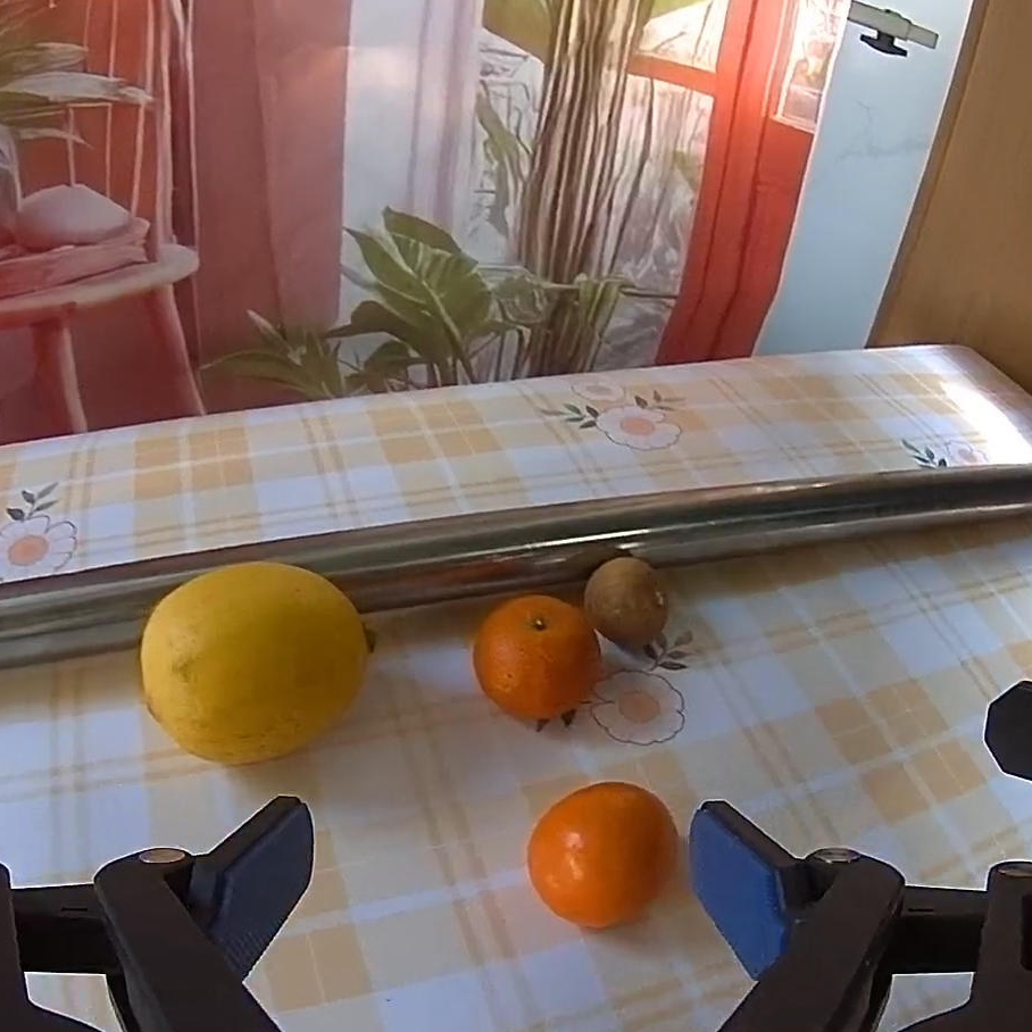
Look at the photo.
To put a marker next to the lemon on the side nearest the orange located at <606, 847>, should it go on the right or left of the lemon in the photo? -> Right
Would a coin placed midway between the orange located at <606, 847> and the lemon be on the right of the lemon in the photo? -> Yes
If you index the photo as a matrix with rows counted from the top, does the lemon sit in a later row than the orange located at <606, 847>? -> No
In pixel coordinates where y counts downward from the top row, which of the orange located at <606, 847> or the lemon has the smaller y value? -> The lemon
